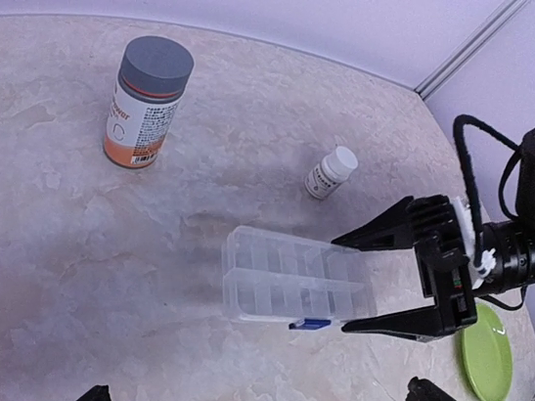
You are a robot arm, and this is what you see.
<question>left or right: which way does the lid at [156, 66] go to reach the bottle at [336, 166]?
1: right
2: left</question>
<answer>1</answer>
<question>Which vertical direction in the image is the bottle from the lid? Select up or down.
1: up
2: down</question>
<answer>2</answer>
<question>With fingers that open to 20 millimeters, is the bottle narrow enough for the gripper to close around it?
1: Yes
2: No</question>
<answer>2</answer>
<question>So to get the lid to the bottle, are we moving it closer to the camera or farther from the camera?
1: closer
2: farther</question>
<answer>2</answer>
